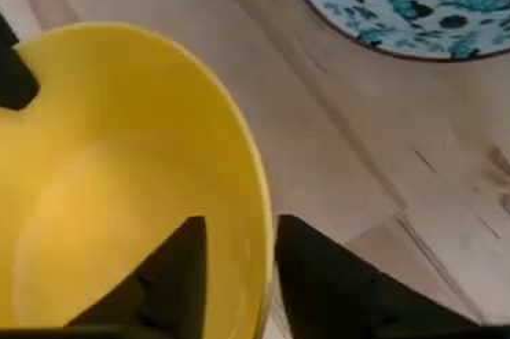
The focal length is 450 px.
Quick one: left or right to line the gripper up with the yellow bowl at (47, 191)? left
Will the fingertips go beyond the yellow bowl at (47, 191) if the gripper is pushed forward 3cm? No.
